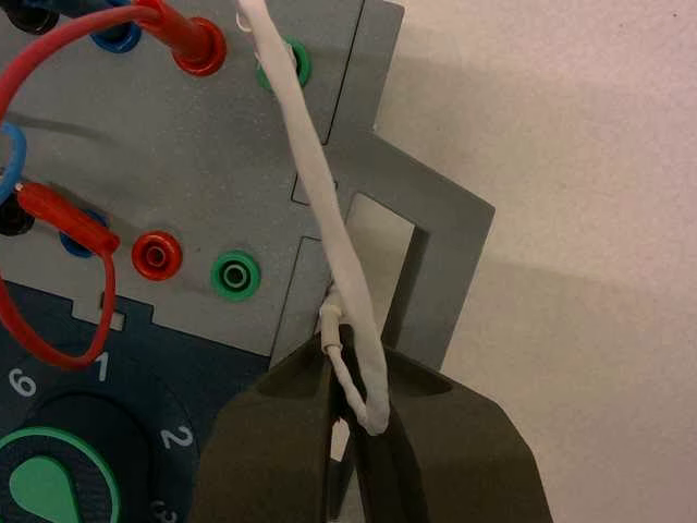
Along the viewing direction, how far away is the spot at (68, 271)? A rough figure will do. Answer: Depth: 13cm.
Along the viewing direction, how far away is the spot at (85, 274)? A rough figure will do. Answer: Depth: 12cm.
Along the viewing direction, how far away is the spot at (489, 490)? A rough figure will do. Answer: Depth: 7cm.
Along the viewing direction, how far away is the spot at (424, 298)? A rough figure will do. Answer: Depth: 12cm.
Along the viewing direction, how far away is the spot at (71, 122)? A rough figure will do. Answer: Depth: 12cm.
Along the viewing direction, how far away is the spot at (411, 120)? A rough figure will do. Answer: Depth: 17cm.
